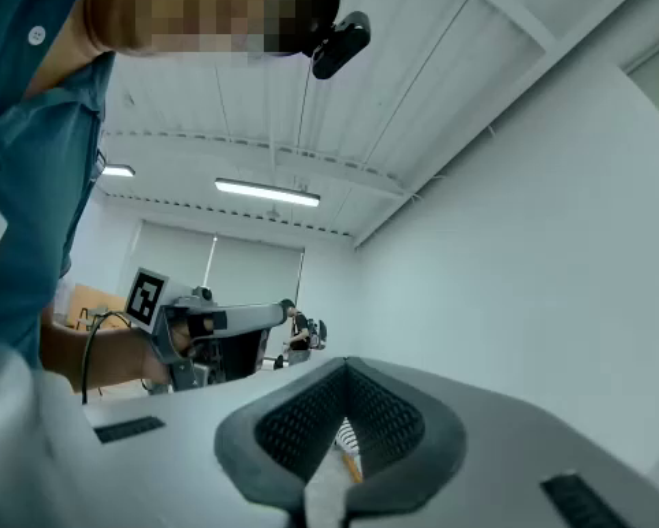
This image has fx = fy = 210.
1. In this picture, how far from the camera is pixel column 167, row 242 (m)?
3.31
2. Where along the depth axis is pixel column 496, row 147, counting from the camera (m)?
1.01
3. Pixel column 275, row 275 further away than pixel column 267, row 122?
Yes
